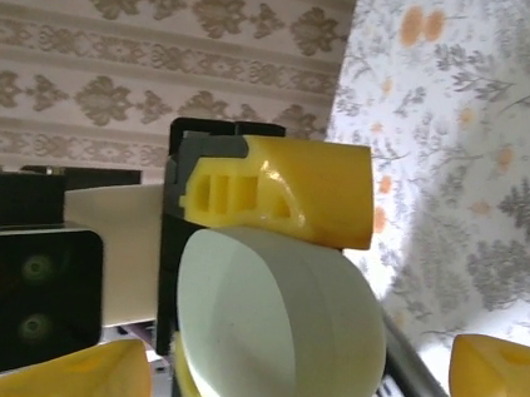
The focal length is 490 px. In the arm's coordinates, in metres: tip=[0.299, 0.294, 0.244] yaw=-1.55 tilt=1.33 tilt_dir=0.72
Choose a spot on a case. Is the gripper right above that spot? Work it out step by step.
Case: pixel (280, 336)
Going straight down, the gripper lands at: (300, 360)
Error right in the picture ≈ 0.008 m (measured in the arm's xy plane; from this camera angle, the point appears left of the landing spot)
Error up in the picture ≈ 0.004 m
Picture right, in the arm's axes = (cos(yaw), sin(yaw)) = (cos(-1.55), sin(-1.55)) = (0.021, -1.000)
Picture up, in the arm's axes = (-sin(yaw), cos(yaw)) = (1.000, 0.021)
Move = error right × picture right + error up × picture up = 0.008 × (0.021, -1.000) + 0.004 × (1.000, 0.021) = (0.004, -0.008) m
New position = tip + move = (0.299, 0.294) + (0.004, -0.008) = (0.303, 0.286) m
Distance to move = √(0.004² + (-0.008)²) = 0.009 m
Lined up (within 0.02 m)? 0.009 < 0.02, so yes
